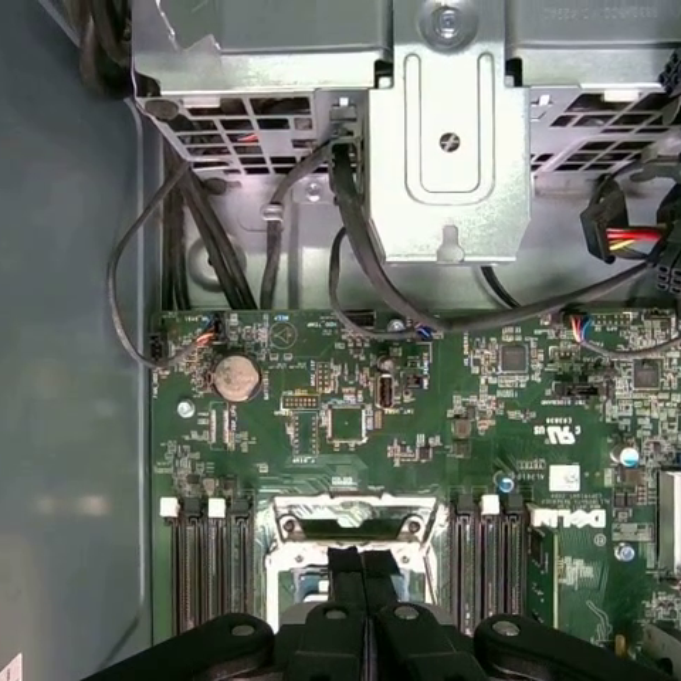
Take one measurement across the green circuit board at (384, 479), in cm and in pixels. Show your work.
True size ~ 22.6 cm
Opposite edges: (150, 469), (658, 492)
Size in pixels = sqrt((658 - 150)**2 + (492 - 469)**2) = 509 px
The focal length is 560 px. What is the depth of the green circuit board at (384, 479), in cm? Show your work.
Distance = focal length * true size / size in pixels = 560 * 22.6 / 509 = 24.9 cm
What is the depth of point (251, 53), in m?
0.17
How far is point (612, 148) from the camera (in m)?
0.22
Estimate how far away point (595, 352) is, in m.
0.25
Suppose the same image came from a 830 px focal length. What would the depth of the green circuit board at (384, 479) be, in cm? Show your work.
Distance = focal length * true size / size in pixels = 830 * 22.6 / 509 = 36.9 cm
